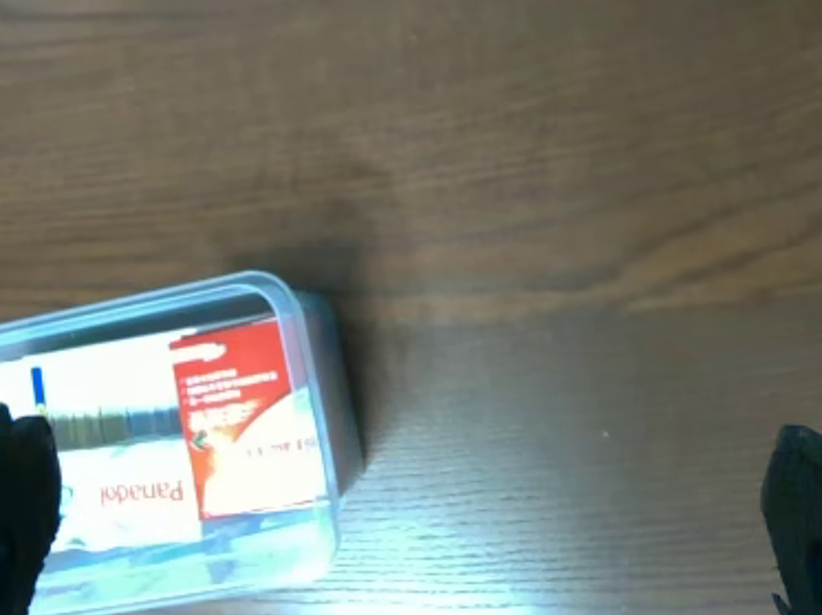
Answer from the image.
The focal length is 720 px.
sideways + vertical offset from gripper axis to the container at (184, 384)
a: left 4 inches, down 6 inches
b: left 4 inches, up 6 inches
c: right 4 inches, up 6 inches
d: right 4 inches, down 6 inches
a

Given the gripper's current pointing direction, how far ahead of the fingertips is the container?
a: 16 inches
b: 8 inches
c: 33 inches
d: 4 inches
b

